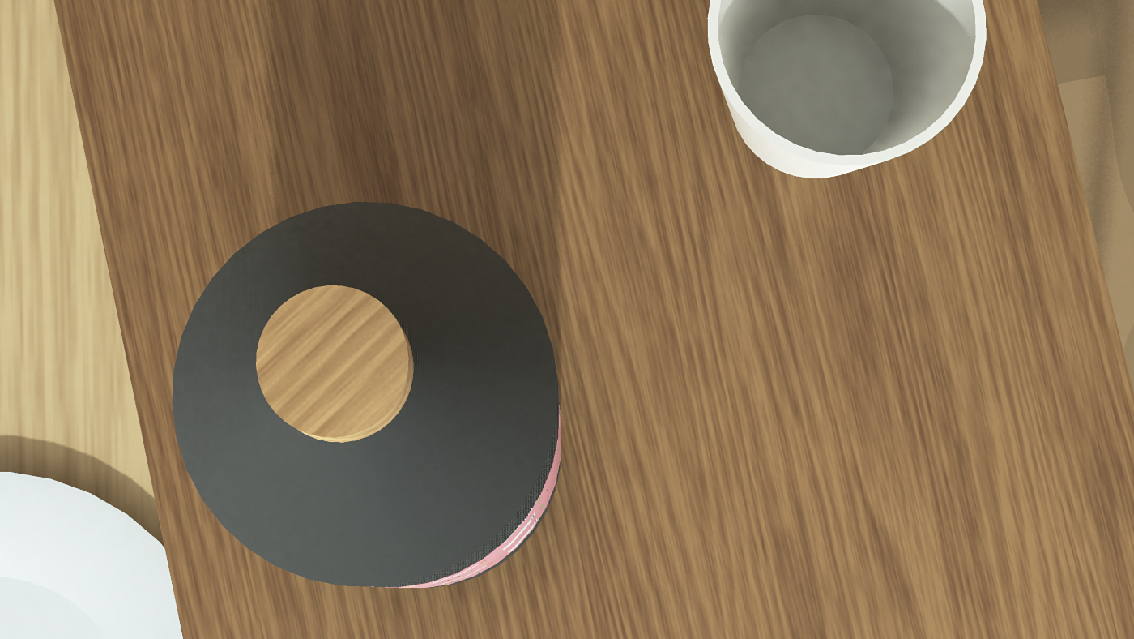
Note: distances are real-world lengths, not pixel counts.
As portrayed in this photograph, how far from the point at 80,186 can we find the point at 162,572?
6.63 inches

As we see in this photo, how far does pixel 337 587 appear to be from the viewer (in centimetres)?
79.3

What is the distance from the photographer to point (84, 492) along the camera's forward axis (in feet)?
3.370

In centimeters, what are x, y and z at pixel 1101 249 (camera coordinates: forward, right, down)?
(105.4, 22.6, -3.0)

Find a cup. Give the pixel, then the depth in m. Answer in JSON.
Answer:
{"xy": [843, 76], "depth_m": 0.806}

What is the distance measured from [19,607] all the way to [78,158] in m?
0.191

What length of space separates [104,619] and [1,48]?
0.810 ft

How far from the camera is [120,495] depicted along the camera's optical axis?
1.042 m

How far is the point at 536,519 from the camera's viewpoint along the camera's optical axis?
73.3 centimetres

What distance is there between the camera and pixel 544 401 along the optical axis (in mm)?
561

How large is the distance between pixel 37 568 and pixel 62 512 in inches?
1.03

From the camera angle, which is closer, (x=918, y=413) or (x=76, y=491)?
(x=918, y=413)

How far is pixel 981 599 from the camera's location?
792mm

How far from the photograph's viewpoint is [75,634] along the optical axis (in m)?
1.032

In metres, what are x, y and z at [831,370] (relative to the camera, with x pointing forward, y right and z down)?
(0.800, 0.085, 0.016)

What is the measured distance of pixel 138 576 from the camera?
3.366ft

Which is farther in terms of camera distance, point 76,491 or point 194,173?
point 76,491
